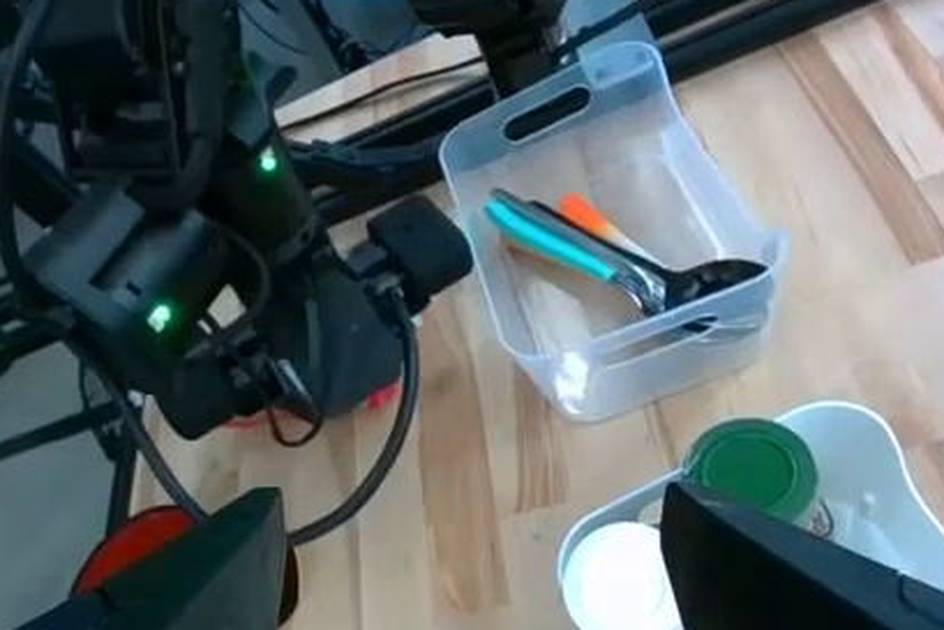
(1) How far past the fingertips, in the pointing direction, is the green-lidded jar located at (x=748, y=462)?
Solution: 14.1 centimeters
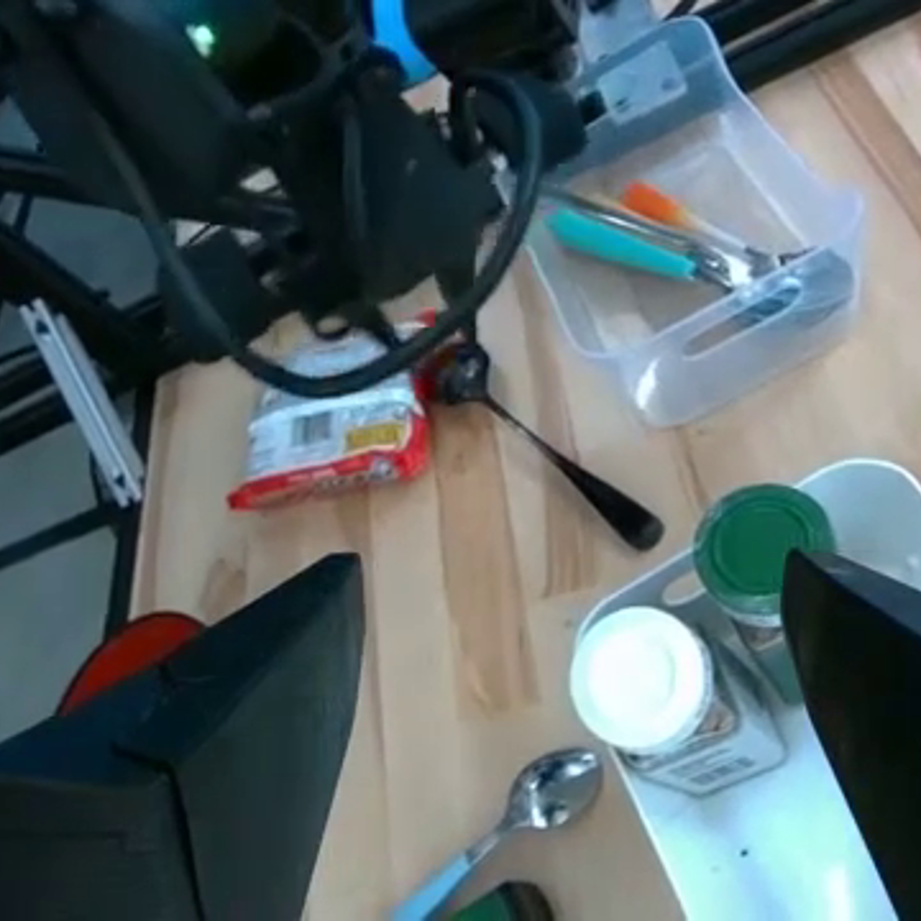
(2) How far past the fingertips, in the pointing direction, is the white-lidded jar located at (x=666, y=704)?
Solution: 11.4 centimeters
